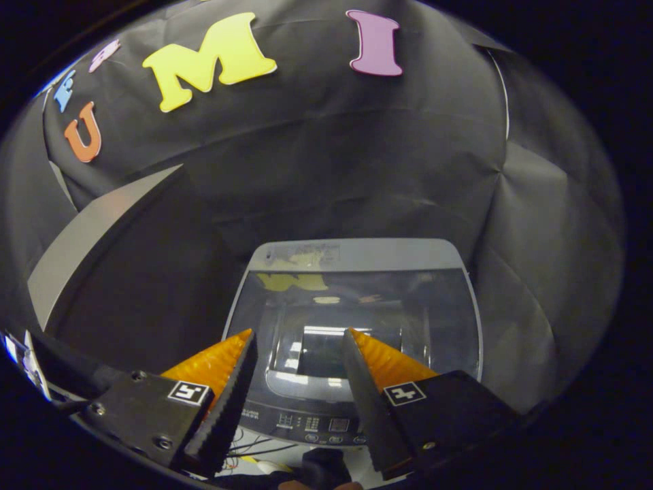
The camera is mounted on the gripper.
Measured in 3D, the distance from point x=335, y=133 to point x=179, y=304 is 591 mm.
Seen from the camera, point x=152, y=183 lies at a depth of 220 mm.
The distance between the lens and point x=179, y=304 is 252 mm.
